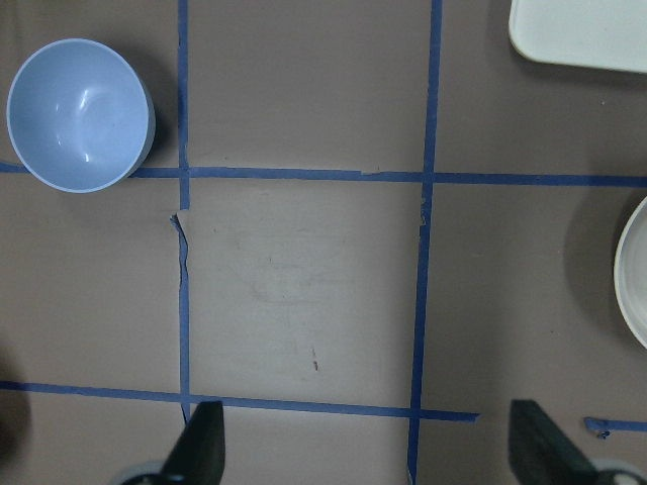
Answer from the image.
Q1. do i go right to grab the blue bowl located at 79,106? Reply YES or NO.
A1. NO

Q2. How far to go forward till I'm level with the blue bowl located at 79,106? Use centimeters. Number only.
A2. 31.3

